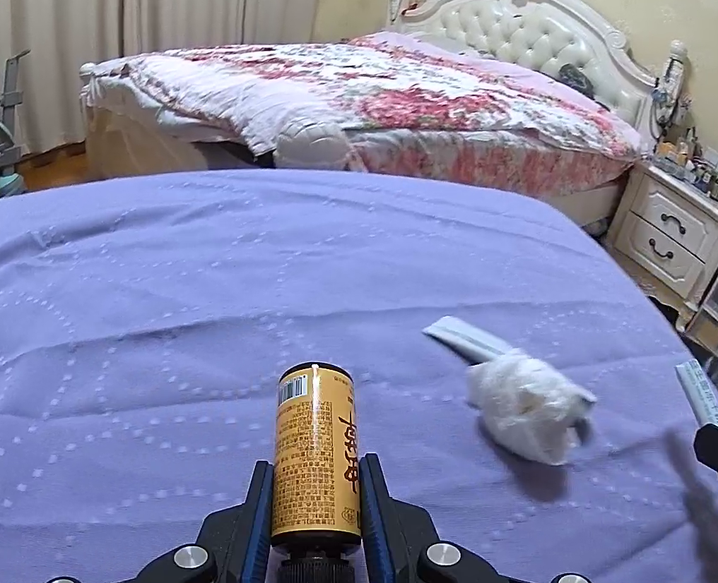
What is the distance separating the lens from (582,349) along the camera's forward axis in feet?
0.765

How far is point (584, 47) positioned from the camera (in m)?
1.757

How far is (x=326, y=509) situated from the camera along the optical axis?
0.306 ft

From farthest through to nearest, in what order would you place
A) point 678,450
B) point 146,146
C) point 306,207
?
point 146,146 → point 306,207 → point 678,450

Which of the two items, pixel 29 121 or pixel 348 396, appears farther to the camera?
pixel 29 121

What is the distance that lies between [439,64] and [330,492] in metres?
2.169

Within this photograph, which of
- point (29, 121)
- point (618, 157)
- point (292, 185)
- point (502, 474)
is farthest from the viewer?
point (29, 121)

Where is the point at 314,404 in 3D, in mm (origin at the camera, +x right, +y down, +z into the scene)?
(-12, 30, 114)

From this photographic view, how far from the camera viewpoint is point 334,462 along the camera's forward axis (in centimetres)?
10.3

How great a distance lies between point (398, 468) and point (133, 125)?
1270 millimetres

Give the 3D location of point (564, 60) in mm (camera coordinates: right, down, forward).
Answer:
(1082, -1251, 1857)

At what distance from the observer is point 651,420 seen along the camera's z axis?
0.194 metres

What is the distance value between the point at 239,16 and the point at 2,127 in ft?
5.710

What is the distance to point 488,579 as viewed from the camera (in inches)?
2.50

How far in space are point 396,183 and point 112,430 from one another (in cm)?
31.7

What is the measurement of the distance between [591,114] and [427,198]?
147.5 centimetres

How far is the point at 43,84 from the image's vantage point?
1.841m

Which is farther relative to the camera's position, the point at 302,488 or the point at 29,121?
the point at 29,121

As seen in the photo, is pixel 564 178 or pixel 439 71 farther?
pixel 439 71

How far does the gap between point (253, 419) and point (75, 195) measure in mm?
293

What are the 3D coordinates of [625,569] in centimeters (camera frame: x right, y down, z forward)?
(11.3, 10.5, 12.4)

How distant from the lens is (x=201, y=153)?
737mm

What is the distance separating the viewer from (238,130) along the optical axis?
58.7 centimetres
